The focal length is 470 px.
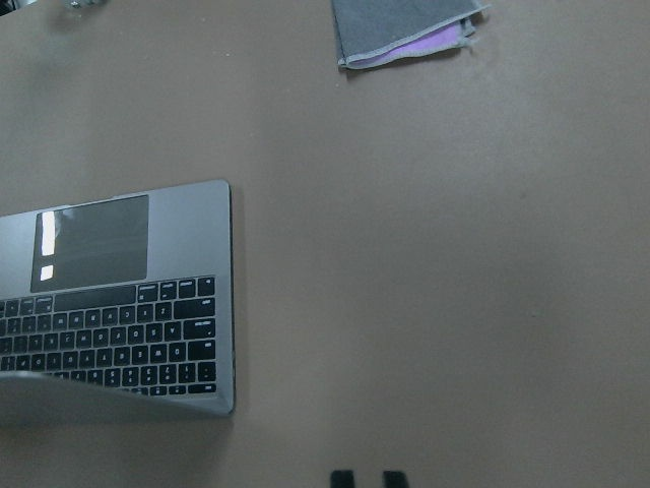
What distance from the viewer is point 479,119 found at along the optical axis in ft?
1.308

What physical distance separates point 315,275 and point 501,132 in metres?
0.197

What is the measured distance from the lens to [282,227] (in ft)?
1.394

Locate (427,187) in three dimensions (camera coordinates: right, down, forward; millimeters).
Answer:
(85, -47, 398)

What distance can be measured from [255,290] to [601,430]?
28.5 centimetres

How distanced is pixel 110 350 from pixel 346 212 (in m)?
0.251

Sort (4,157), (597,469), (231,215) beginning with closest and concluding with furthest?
(597,469), (231,215), (4,157)

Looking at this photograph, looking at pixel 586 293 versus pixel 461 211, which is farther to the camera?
pixel 461 211

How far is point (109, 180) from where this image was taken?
488 mm

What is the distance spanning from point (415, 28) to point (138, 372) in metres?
0.396

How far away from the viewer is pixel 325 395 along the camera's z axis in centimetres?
38.2

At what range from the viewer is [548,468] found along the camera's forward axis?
13.00 inches

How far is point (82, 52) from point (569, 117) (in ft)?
1.693

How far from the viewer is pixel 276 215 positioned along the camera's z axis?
1.407 ft

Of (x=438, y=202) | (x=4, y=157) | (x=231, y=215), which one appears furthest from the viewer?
(x=4, y=157)

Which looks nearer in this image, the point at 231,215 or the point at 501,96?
the point at 501,96

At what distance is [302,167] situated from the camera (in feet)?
1.420

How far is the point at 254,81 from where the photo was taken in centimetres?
46.7

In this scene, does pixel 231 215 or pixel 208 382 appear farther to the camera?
pixel 231 215

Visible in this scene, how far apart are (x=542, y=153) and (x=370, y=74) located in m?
0.168

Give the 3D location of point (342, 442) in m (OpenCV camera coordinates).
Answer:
(0.013, 0.158, 0.370)

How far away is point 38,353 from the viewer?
0.454 m

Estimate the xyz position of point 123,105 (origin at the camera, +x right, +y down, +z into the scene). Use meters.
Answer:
(-0.218, -0.148, 0.505)
